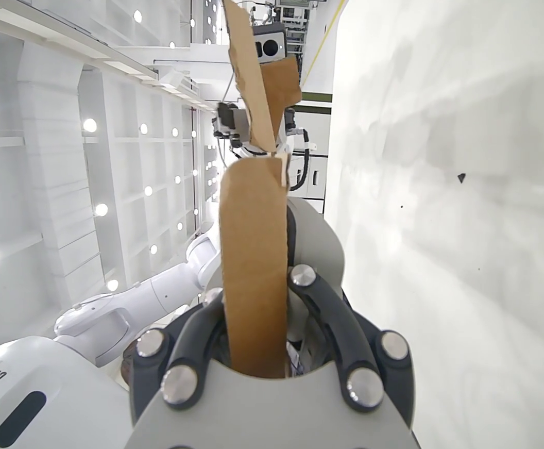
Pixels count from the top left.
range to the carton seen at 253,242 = 8.1 cm
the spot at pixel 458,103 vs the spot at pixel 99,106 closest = the spot at pixel 458,103
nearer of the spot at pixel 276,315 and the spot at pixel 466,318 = the spot at pixel 276,315
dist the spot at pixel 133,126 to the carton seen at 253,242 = 578.9 cm
